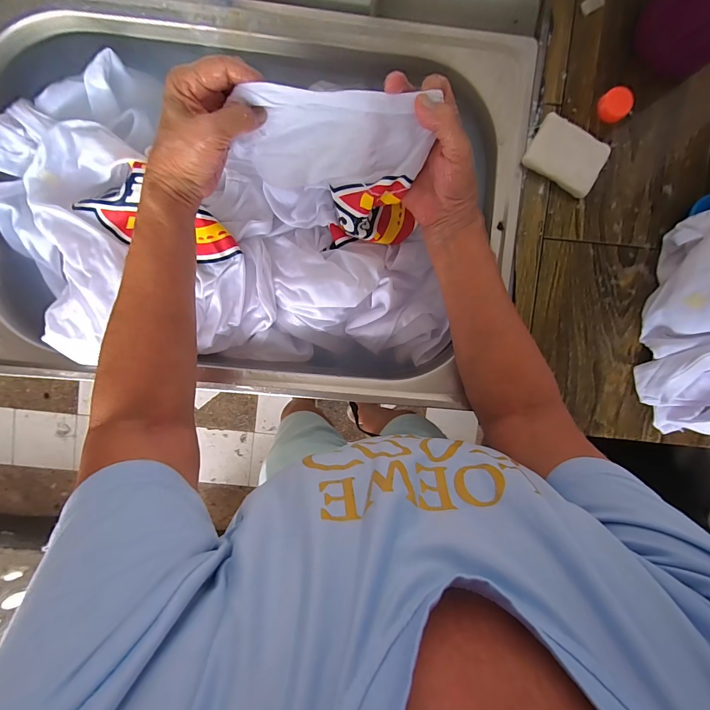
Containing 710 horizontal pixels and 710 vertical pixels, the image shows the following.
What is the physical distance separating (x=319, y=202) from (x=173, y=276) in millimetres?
169

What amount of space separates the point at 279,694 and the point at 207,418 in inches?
47.87

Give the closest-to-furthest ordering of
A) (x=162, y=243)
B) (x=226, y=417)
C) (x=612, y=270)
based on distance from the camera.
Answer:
(x=162, y=243)
(x=612, y=270)
(x=226, y=417)

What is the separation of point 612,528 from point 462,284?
8.99 inches

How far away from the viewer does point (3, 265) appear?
1.338ft

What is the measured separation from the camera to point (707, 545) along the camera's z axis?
0.574ft

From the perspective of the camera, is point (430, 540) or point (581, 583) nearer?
point (581, 583)

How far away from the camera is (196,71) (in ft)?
0.897

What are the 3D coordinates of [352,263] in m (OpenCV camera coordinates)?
(-0.002, -0.099, 0.374)

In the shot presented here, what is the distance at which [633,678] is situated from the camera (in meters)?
0.128

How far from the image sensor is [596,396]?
0.396 meters

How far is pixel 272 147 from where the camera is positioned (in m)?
0.325

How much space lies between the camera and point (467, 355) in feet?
1.157

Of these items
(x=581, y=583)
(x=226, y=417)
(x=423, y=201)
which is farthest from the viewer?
(x=226, y=417)

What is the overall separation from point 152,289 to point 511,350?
32.4cm

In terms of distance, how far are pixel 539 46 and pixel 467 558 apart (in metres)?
0.484

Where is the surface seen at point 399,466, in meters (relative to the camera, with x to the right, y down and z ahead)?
(0.032, 0.078, 0.241)

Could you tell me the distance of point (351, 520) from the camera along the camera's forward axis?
0.210m

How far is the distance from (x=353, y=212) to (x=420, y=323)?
0.156 m

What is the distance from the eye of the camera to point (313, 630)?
15.1 cm

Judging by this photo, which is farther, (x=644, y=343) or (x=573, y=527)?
(x=644, y=343)

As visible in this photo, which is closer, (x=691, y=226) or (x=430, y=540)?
(x=430, y=540)

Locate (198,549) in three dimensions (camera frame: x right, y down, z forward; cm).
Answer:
(-8.7, 10.9, 19.9)
